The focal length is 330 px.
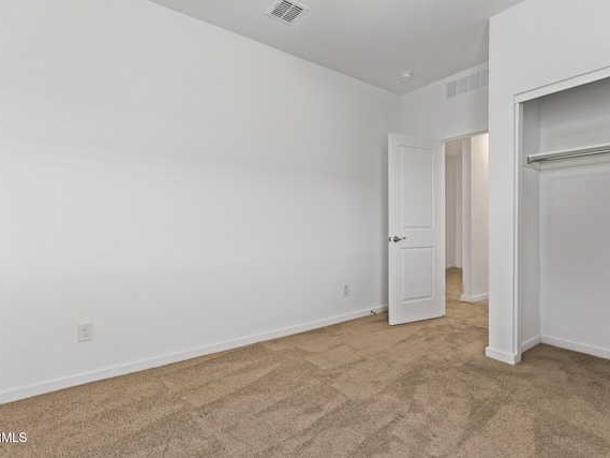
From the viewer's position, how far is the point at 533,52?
2.50 m

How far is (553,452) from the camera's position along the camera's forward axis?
5.22 ft

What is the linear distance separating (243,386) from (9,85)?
2.38m

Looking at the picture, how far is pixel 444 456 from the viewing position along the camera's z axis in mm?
1547

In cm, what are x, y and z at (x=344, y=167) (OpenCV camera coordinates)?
(43, -68, 370)

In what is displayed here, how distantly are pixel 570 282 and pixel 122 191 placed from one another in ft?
12.0

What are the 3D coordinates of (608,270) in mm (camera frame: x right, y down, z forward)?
(2373, 328, 2695)

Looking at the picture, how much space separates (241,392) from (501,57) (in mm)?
3143

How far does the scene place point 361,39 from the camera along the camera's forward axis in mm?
3022

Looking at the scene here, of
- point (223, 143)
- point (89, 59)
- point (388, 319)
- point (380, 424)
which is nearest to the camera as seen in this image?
point (380, 424)

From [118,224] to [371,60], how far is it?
9.28 ft

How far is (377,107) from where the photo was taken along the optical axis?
4.05 metres

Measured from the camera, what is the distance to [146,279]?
2434mm

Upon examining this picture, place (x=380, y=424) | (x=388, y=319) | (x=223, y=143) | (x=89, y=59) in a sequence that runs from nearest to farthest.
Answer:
(x=380, y=424), (x=89, y=59), (x=223, y=143), (x=388, y=319)

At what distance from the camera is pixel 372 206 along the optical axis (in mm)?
3974

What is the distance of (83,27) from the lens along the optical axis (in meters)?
2.19

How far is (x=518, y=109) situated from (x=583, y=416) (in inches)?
81.3

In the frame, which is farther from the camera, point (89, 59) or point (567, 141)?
point (567, 141)

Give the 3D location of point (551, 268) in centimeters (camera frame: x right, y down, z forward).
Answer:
(215, 35, 299)

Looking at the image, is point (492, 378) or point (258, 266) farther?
point (258, 266)

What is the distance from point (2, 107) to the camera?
1935 millimetres

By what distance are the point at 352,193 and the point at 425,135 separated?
4.04 feet

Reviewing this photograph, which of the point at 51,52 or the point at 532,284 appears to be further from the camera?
the point at 532,284
